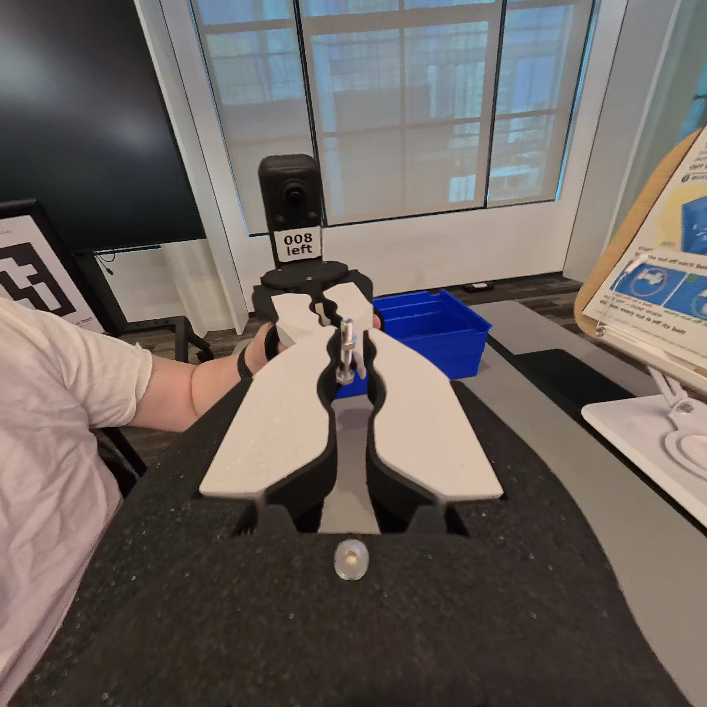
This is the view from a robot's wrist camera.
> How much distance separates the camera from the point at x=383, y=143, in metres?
2.52m
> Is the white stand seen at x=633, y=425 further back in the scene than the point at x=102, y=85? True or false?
False
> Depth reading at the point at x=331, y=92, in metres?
2.32m
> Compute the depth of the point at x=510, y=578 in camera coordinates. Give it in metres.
0.05m
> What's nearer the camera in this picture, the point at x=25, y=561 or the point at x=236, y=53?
The point at x=25, y=561
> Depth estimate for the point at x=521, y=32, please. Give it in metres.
2.29m
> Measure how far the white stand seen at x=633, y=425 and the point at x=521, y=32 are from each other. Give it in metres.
3.33m
